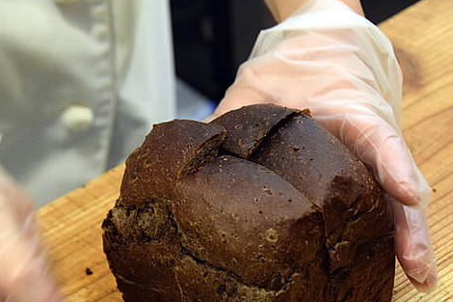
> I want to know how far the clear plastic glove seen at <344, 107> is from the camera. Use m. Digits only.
0.665
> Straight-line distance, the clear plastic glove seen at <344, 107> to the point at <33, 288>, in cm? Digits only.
20.9
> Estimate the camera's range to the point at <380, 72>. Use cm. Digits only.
71.5
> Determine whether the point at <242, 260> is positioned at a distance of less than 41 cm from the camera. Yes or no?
no
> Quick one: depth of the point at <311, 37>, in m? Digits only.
0.719
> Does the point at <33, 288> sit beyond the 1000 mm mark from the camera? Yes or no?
no
